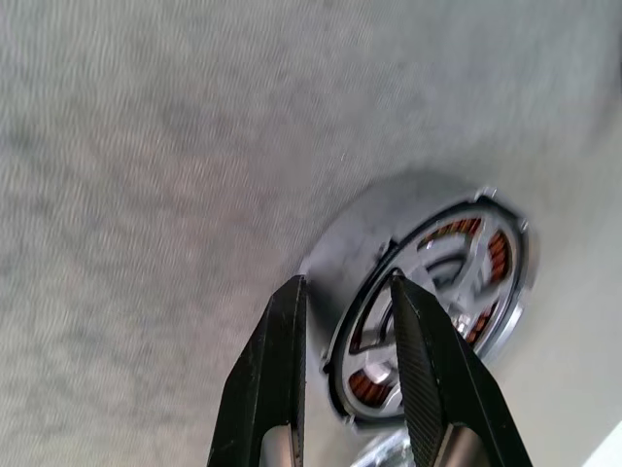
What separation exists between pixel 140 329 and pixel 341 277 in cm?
5.4

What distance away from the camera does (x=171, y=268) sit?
9.6 cm

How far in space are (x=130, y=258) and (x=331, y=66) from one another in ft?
0.23

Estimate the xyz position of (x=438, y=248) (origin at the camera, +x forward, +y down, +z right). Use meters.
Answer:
(0.113, 0.004, 0.039)

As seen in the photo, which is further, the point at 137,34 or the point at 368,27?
the point at 368,27

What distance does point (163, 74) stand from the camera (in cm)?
7.9

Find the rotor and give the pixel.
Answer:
(443, 296)

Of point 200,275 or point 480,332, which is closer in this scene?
point 200,275

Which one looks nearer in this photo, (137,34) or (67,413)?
(137,34)

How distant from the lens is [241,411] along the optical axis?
63mm

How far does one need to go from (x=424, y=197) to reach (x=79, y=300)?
9.3cm

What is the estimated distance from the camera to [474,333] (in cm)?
15.8

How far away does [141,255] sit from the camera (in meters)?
0.09

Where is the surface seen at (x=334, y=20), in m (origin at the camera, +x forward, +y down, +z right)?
(0.094, -0.053, 0.007)

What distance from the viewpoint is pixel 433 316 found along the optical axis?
82 millimetres

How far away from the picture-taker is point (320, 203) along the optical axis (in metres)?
0.11

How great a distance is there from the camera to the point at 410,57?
0.11m

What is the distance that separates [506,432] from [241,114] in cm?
8.2
